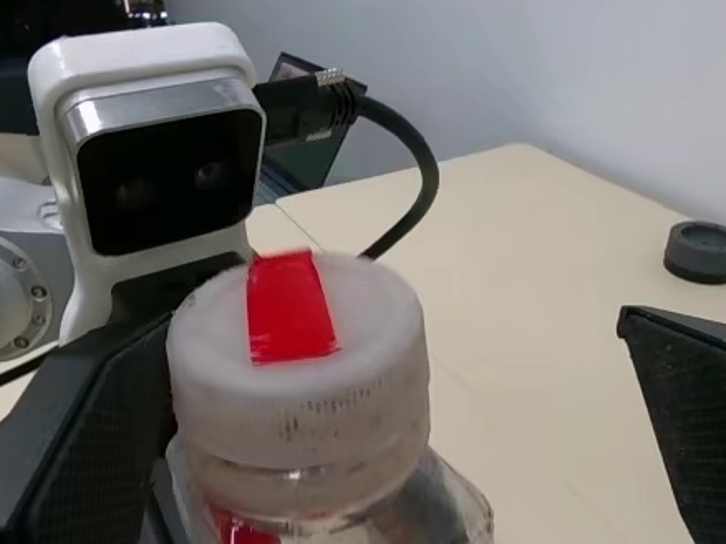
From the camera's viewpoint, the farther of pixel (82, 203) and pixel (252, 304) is pixel (82, 203).
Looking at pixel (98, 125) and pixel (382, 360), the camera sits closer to pixel (382, 360).
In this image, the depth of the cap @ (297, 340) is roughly 9 cm.
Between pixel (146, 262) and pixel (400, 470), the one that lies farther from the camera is pixel (146, 262).
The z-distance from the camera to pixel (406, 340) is 9 cm.
